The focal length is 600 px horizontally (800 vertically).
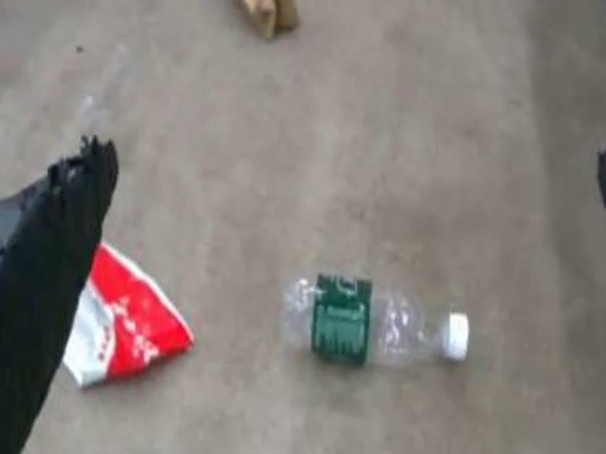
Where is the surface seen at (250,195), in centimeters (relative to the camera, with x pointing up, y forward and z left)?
(3.0, 74.0, 6.4)

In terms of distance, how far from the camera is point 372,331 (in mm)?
562

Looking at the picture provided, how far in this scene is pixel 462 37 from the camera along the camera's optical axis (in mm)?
919

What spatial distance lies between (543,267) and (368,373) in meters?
0.223

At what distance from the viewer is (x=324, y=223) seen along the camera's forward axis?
70.7cm

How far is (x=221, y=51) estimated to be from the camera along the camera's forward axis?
3.044ft

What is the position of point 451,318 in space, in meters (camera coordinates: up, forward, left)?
(-0.065, 0.569, -0.143)

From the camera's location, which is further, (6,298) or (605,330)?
(605,330)

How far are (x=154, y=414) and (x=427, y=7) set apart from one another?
26.43 inches

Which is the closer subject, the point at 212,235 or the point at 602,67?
the point at 212,235

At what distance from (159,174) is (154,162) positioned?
0.81 inches

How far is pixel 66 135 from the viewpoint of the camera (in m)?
0.825

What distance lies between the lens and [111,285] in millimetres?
637

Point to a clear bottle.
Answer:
(371, 324)

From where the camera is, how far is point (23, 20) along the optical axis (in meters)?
1.012

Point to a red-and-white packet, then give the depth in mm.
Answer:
(122, 324), 591 mm

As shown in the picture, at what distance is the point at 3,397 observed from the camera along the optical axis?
3.14 inches

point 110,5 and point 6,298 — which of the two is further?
point 110,5

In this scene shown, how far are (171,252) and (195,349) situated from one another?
0.113 m
